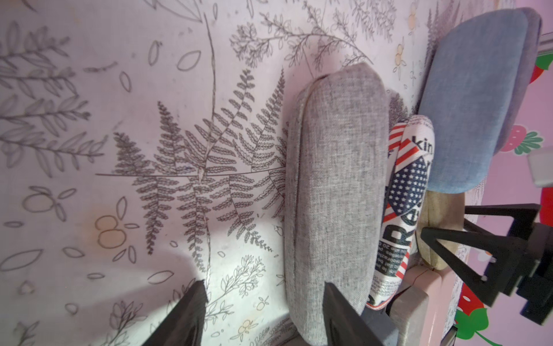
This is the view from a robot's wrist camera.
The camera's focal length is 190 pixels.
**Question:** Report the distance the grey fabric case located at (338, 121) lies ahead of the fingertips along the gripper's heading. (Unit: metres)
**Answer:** about 0.038 m

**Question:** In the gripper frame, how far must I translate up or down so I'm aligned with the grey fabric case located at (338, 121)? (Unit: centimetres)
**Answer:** up: 6.8 cm

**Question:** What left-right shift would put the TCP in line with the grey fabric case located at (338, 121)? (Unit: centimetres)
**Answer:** right: 3.5 cm

